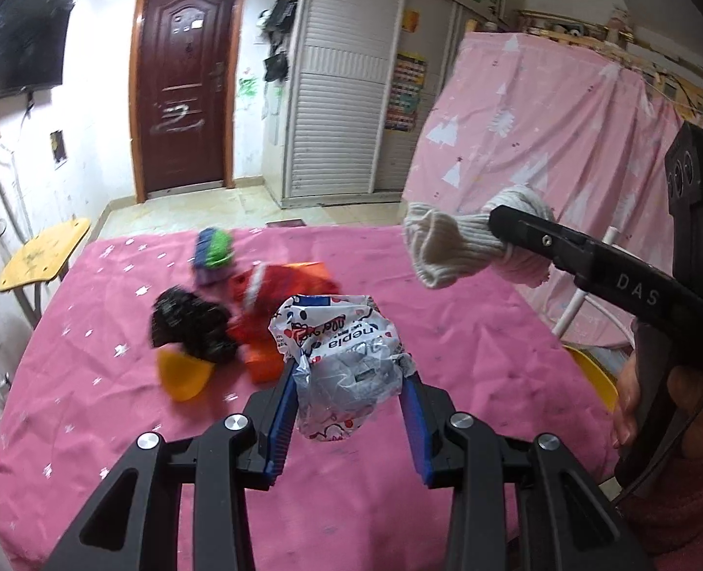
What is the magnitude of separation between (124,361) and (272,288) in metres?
0.145

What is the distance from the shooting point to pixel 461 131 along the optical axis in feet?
4.775

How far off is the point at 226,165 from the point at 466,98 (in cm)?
194.2

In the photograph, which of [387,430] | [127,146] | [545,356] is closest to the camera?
[387,430]

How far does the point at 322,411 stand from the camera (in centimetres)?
10.9

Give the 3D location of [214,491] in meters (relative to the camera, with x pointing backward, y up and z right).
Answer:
(-0.049, -0.045, -0.030)

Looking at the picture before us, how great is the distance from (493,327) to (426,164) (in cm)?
162.8

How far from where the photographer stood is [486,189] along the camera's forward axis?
139.7 centimetres

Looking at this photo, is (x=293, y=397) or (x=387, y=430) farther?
(x=387, y=430)

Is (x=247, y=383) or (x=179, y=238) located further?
(x=179, y=238)

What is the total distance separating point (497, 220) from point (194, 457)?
17.0cm

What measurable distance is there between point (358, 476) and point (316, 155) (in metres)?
2.146

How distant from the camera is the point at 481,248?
0.147m

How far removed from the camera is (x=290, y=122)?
69.29 inches

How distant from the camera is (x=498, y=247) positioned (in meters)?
0.149

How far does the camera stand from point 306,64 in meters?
1.539

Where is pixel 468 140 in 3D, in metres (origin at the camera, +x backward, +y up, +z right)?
(-1.433, 0.804, 0.647)

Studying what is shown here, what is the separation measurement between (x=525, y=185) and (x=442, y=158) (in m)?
0.531

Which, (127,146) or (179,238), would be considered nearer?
(179,238)

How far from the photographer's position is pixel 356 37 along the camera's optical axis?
1.531 metres

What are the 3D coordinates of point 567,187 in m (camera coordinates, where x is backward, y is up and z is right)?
(-1.050, 0.453, 0.981)

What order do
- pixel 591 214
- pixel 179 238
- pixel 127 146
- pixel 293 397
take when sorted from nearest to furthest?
pixel 293 397, pixel 179 238, pixel 591 214, pixel 127 146

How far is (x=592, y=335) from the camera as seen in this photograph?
96.0 centimetres
